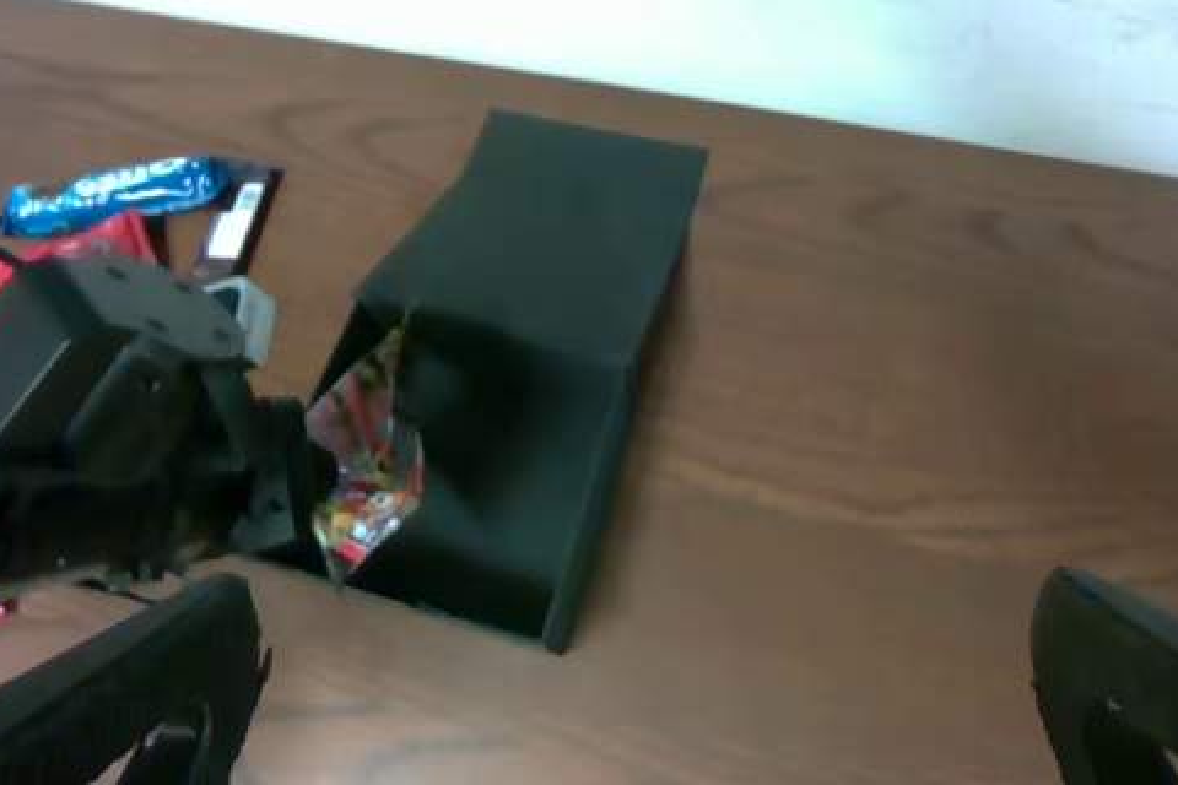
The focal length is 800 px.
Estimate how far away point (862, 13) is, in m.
0.62
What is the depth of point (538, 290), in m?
0.57
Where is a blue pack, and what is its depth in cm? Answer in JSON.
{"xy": [168, 185], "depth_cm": 65.7}
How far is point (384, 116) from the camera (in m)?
0.72
